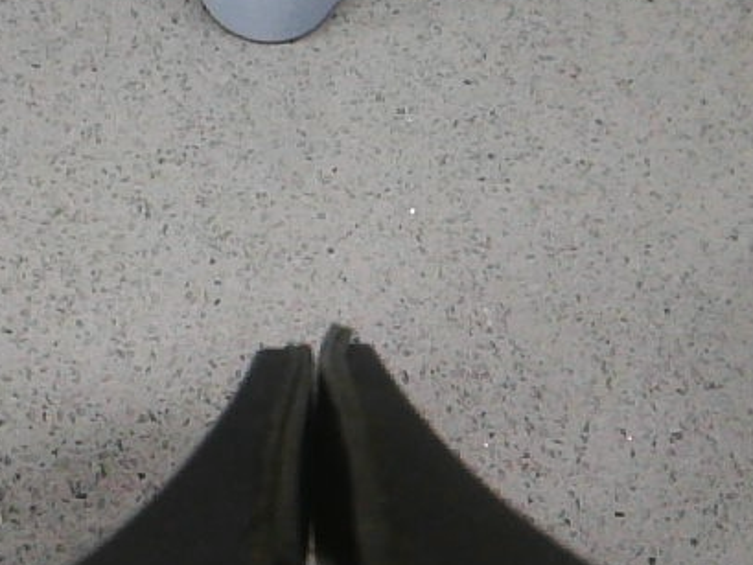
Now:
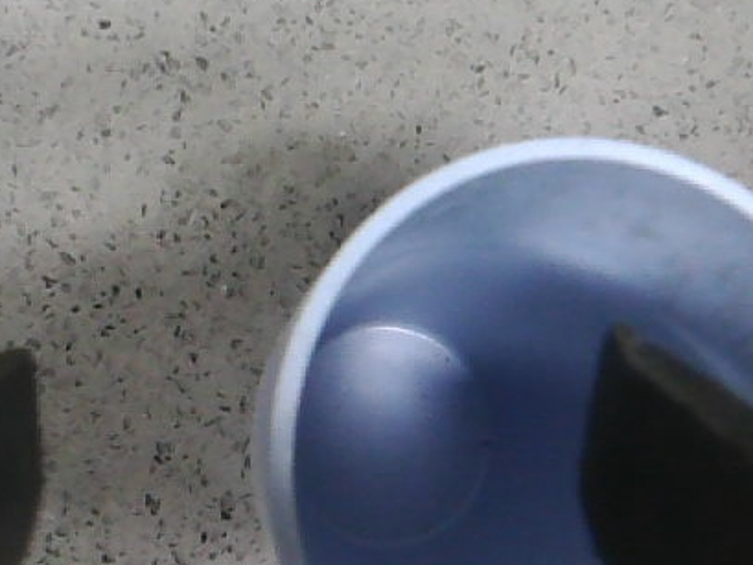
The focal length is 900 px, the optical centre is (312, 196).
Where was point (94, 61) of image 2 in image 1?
out of view
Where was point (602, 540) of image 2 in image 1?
on the gripper
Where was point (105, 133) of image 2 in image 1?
out of view
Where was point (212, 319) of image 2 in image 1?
out of view
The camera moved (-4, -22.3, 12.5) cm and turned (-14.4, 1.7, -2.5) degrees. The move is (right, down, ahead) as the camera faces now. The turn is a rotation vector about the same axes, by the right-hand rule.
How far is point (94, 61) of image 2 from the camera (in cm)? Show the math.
In image 1: out of view, so can't triangulate
Estimated depth ≈ 21.4 cm
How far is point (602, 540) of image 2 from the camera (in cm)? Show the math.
In image 1: it moves with the camera, so can't triangulate
Estimated depth ≈ 10.3 cm
